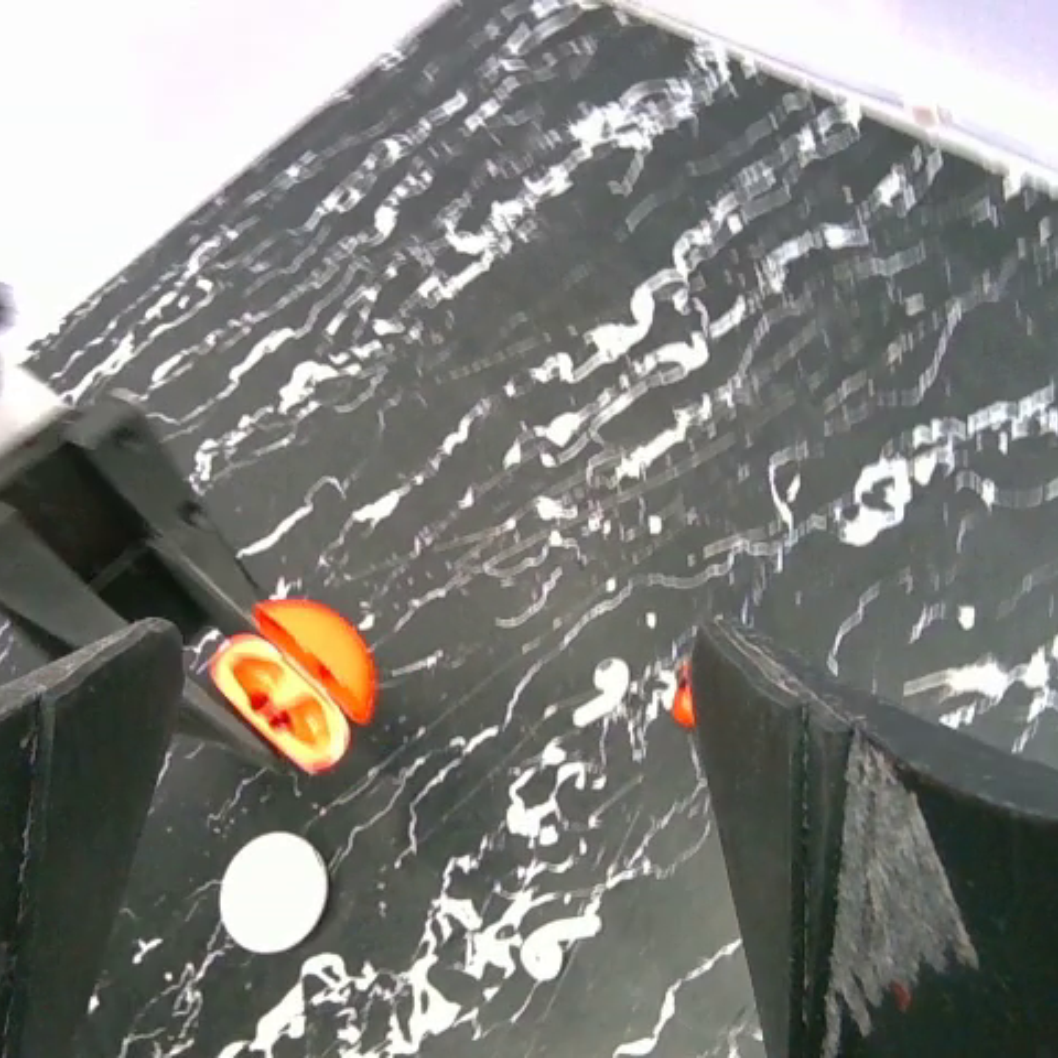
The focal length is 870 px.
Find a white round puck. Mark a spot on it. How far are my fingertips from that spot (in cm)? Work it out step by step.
Where the fingertips would meet: pixel (434, 635), depth ~ 14.9 cm
White round puck: pixel (276, 876), depth ~ 38.3 cm
Ahead = object depth - fingertip depth = 38.3 - 14.9 = 23.4 cm
Right of the fingertips ~ -8.3 cm
Down from the fingertips ~ 13.4 cm
Total distance = sqrt(ahead**2 + right**2 + down**2) = sqrt(23.4**2 + (-8.3)**2 + 13.4**2) = 28.2 cm
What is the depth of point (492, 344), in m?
0.508
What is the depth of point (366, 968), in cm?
36.3
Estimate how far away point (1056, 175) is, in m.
0.421
